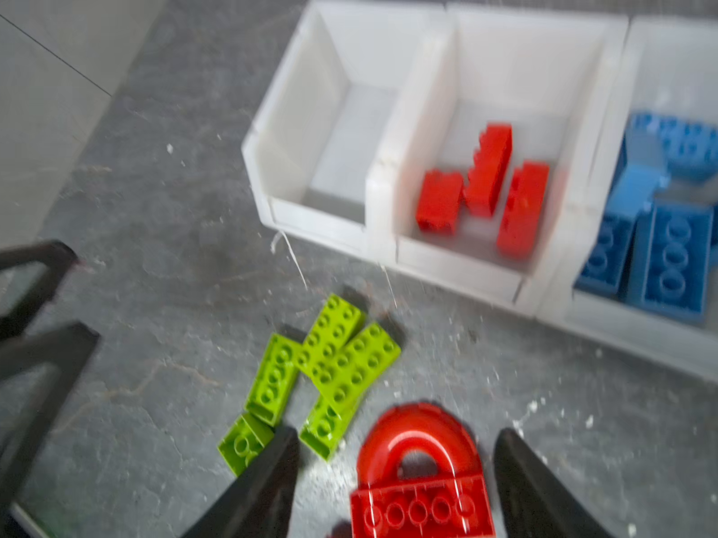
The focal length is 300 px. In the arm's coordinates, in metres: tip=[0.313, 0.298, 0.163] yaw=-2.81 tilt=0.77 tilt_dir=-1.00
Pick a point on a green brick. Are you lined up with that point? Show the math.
Green brick: pixel (251, 434)
Where the gripper would land if it went straight down: (438, 392)
Gap right in the picture ~ -0.153 m
Gap up in the picture ~ -0.031 m
Picture right, in the arm's axes = (cos(yaw), sin(yaw)) = (cos(-2.81), sin(-2.81)) = (-0.946, -0.326)
Picture up, in the arm's axes = (-sin(yaw), cos(yaw)) = (0.326, -0.946)
Move = gap right * picture right + gap up * picture up = -0.153 * (-0.946, -0.326) + (-0.031) * (0.326, -0.946) = (0.135, 0.079) m
Goal = tip + move = (0.313, 0.298) + (0.135, 0.079) = (0.448, 0.377) m
Length of the move = sqrt(0.135**2 + 0.079**2) = 0.156 m
Lined up (within 0.02 m)? 0.156 >= 0.02, so no
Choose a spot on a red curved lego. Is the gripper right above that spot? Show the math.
Red curved lego: pixel (430, 507)
Where the gripper would land if it went straight down: (438, 392)
Gap right in the picture ~ -0.006 m
Gap up in the picture ~ -0.068 m
Picture right, in the arm's axes = (cos(yaw), sin(yaw)) = (cos(-2.81), sin(-2.81)) = (-0.946, -0.326)
Picture up, in the arm's axes = (-sin(yaw), cos(yaw)) = (0.326, -0.946)
Move = gap right * picture right + gap up * picture up = -0.006 * (-0.946, -0.326) + (-0.068) * (0.326, -0.946) = (-0.016, 0.066) m
Goal = tip + move = (0.313, 0.298) + (-0.016, 0.066) = (0.297, 0.364) m
Length of the move = sqrt((-0.016)**2 + 0.066**2) = 0.068 m
Lined up (within 0.02 m)? 0.068 >= 0.02, so no
